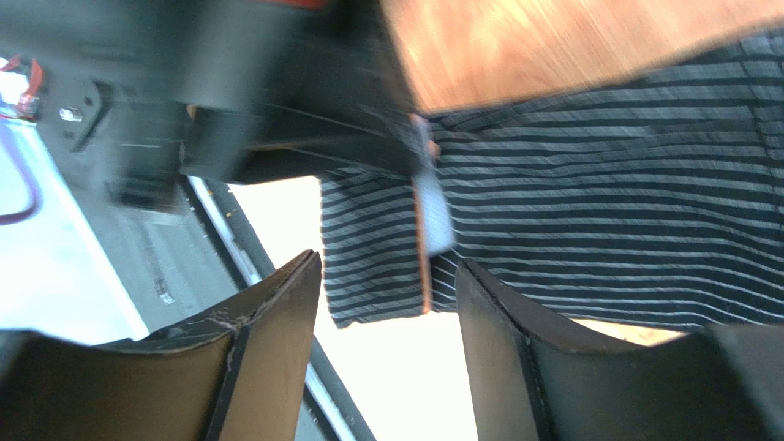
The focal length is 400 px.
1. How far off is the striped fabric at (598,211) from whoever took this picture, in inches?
6.0 in
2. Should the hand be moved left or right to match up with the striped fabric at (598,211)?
right
